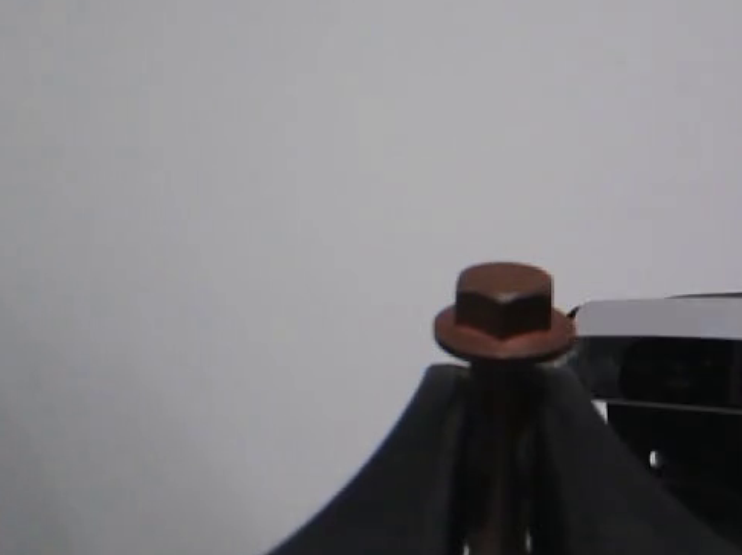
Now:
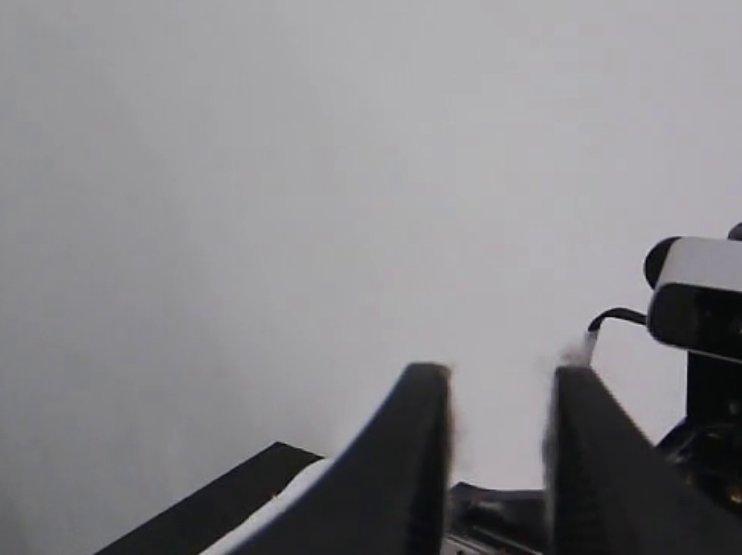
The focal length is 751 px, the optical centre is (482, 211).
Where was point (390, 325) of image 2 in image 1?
hidden
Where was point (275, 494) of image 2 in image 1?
out of view
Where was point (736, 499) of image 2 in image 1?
moved
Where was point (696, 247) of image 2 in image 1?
moved
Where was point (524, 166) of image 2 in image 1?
hidden
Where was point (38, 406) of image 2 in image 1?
out of view
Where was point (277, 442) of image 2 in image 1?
out of view
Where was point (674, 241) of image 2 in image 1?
moved
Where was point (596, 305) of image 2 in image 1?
hidden
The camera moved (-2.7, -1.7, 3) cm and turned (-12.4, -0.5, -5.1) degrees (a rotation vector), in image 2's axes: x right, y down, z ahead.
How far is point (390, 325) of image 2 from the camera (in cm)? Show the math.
In image 1: hidden, so can't triangulate
Estimated depth ≈ 77.3 cm
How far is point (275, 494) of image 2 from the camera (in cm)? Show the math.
In image 1: out of view, so can't triangulate
Estimated depth ≈ 76.8 cm
